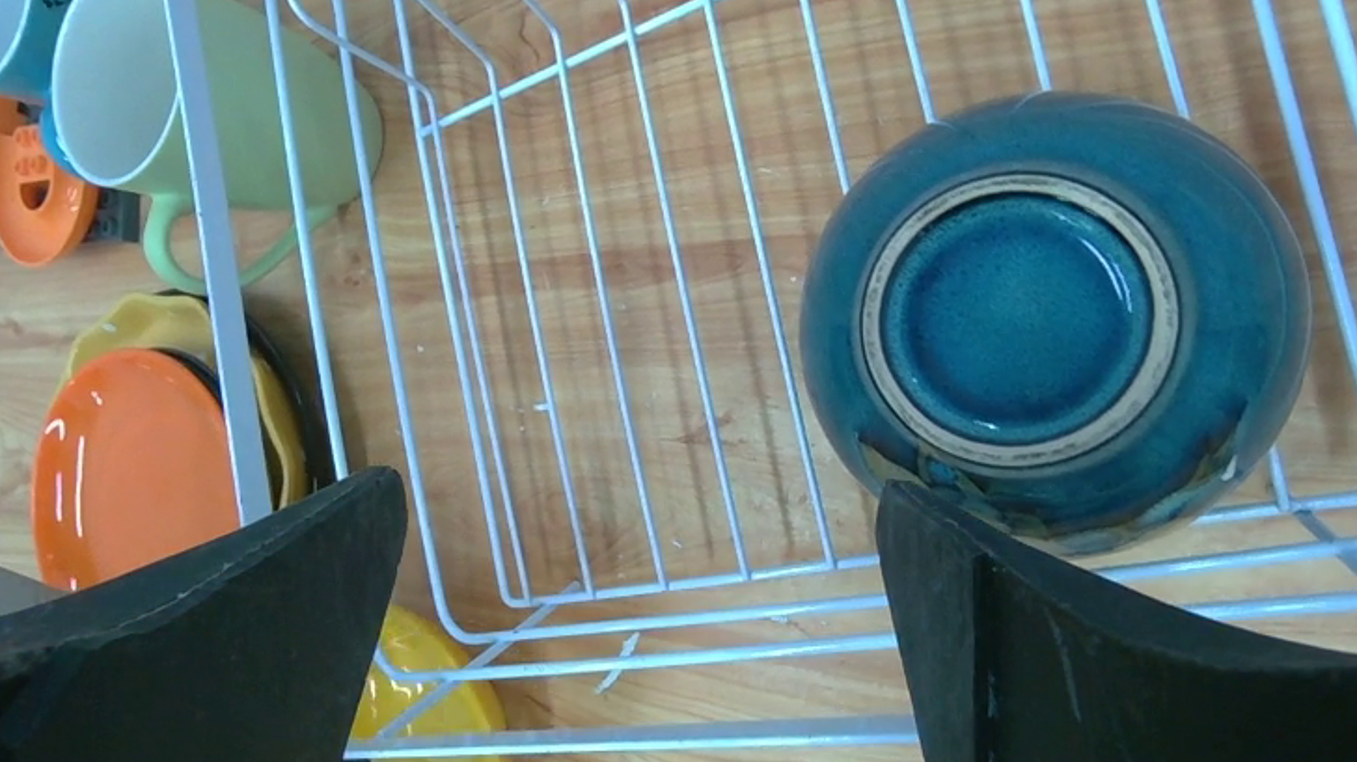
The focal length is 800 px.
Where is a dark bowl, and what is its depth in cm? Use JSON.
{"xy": [1050, 313], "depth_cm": 16.1}
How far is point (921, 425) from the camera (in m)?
0.17
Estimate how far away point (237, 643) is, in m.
0.09
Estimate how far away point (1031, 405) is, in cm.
16.3
